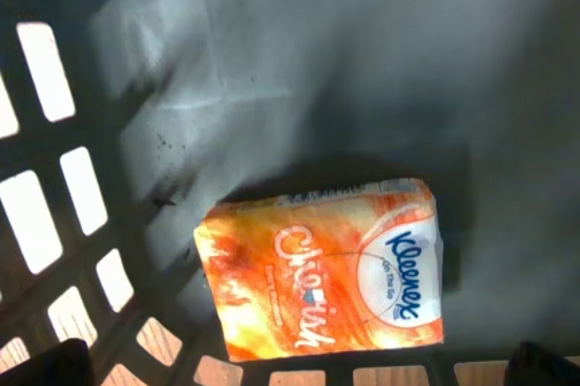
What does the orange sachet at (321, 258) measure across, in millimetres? The orange sachet at (321, 258) has a width of 71 millimetres.
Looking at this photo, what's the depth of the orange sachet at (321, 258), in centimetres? From the lens, the orange sachet at (321, 258) is about 13.4 centimetres away.
